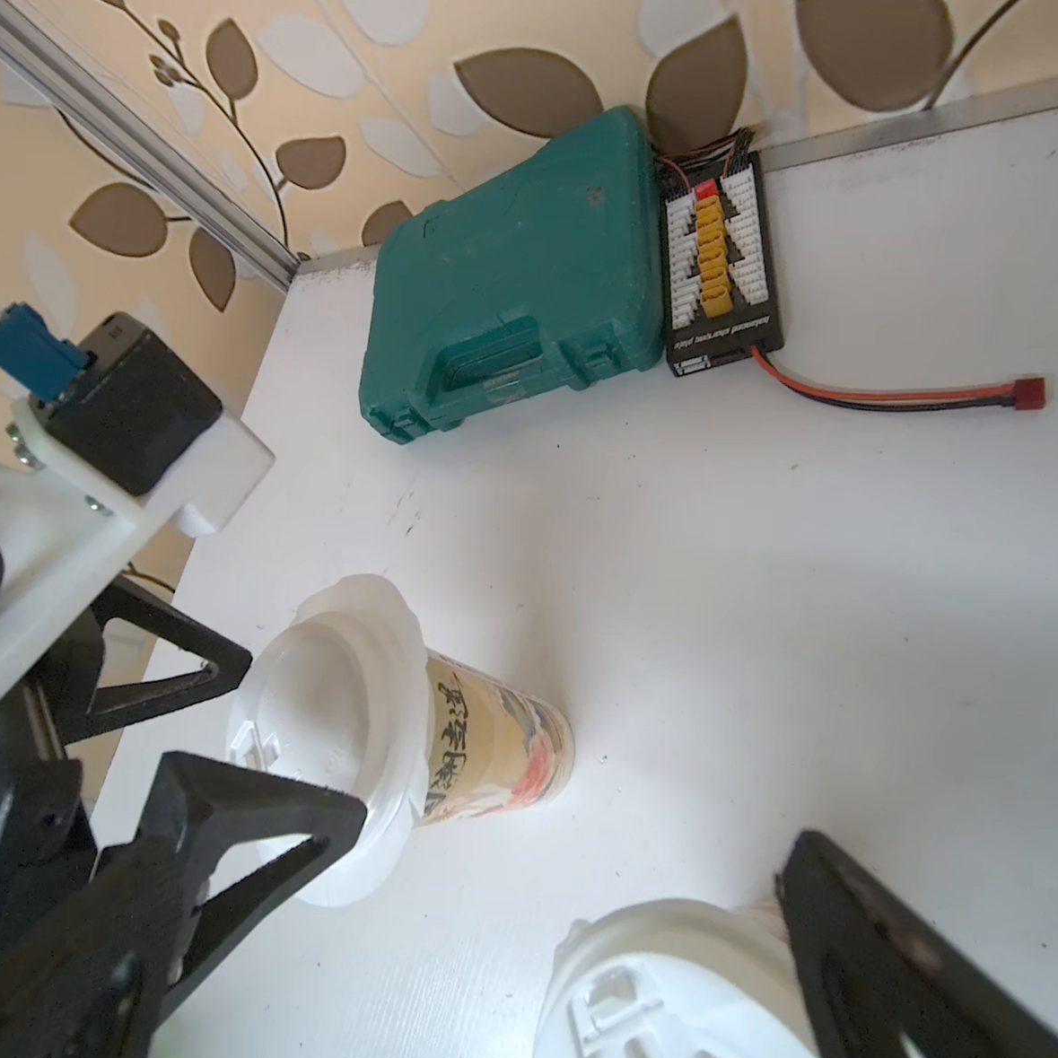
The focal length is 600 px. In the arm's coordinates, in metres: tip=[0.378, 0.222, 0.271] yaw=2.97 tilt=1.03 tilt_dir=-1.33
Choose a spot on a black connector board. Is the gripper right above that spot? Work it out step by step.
Black connector board: pixel (718, 269)
Going straight down, the gripper lands at: (771, 848)
Gap right in the picture ≈ 0.030 m (measured in the arm's xy plane; from this camera angle, the point appears left of the landing spot)
Gap up in the picture ≈ 0.312 m
Picture right, in the arm's axes = (cos(yaw), sin(yaw)) = (cos(2.97), sin(2.97)) = (-0.985, 0.171)
Picture up, in the arm's axes = (-sin(yaw), cos(yaw)) = (-0.171, -0.985)
Move = gap right × picture right + gap up × picture up = 0.030 × (-0.985, 0.171) + 0.312 × (-0.171, -0.985) = (-0.083, -0.302) m
New position = tip + move = (0.378, 0.222) + (-0.083, -0.302) = (0.295, -0.080) m
Distance to move = √((-0.083)² + (-0.302)²) = 0.313 m
Lined up (within 0.02 m)? 0.313 ≥ 0.02, so no
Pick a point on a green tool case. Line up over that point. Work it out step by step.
Green tool case: pixel (511, 281)
Going straight down, the gripper lands at: (771, 848)
Gap right in the picture ≈ -0.103 m
Gap up in the picture ≈ 0.350 m
Picture right, in the arm's axes = (cos(yaw), sin(yaw)) = (cos(2.97), sin(2.97)) = (-0.985, 0.171)
Picture up, in the arm's axes = (-sin(yaw), cos(yaw)) = (-0.171, -0.985)
Move = gap right × picture right + gap up × picture up = -0.103 × (-0.985, 0.171) + 0.350 × (-0.171, -0.985) = (0.042, -0.362) m
New position = tip + move = (0.378, 0.222) + (0.042, -0.362) = (0.420, -0.140) m
Distance to move = √(0.042² + (-0.362)²) = 0.364 m
Lined up before moving (within 0.02 m)? 0.364 ≥ 0.02, so no
